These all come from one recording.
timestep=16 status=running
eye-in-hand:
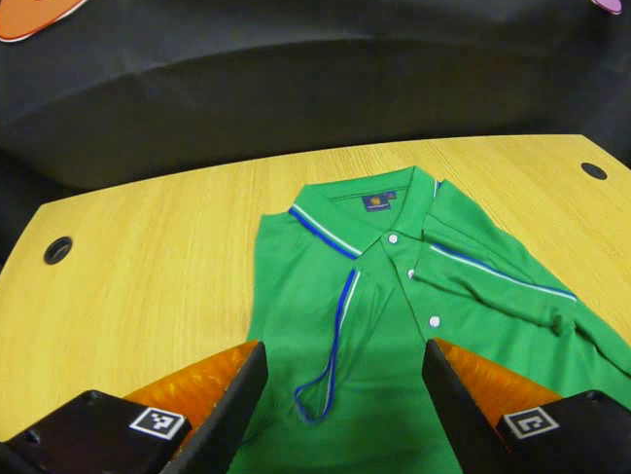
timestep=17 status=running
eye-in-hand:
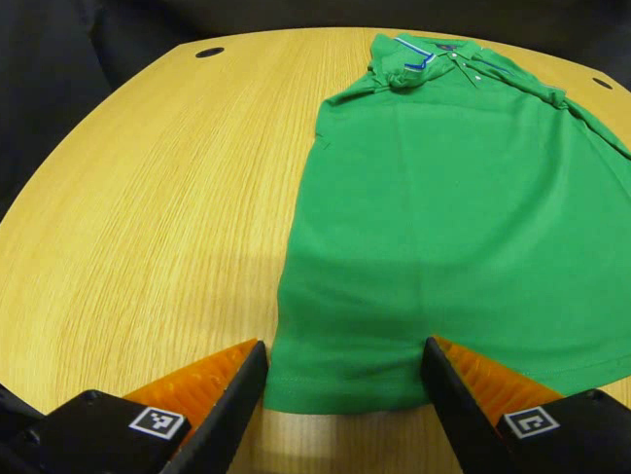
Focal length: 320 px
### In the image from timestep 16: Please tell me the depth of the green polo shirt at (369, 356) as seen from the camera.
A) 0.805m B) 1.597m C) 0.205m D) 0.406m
C

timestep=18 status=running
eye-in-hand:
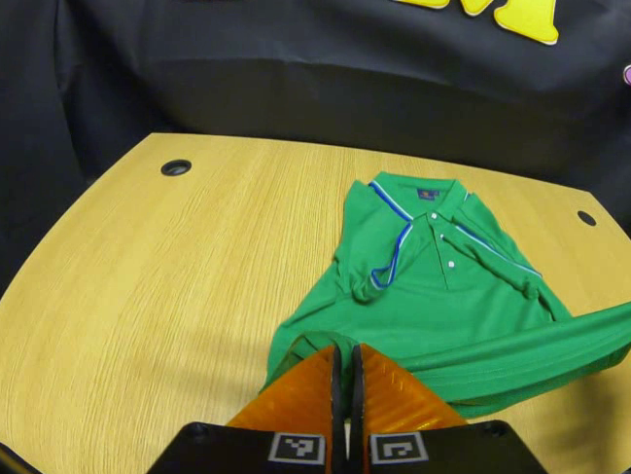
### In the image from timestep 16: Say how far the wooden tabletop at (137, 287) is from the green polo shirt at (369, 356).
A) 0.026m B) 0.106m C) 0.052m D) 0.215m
D

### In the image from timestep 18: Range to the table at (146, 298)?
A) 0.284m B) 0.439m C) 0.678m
A

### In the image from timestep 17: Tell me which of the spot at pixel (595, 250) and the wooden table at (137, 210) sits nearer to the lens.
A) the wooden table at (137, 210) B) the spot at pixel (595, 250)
B

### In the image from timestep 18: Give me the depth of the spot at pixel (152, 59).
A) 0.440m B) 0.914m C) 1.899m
A

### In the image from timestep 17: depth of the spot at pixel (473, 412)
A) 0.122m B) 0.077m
B

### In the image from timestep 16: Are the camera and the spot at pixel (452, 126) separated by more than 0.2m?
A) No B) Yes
B

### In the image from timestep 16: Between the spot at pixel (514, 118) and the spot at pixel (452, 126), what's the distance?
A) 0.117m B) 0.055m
A

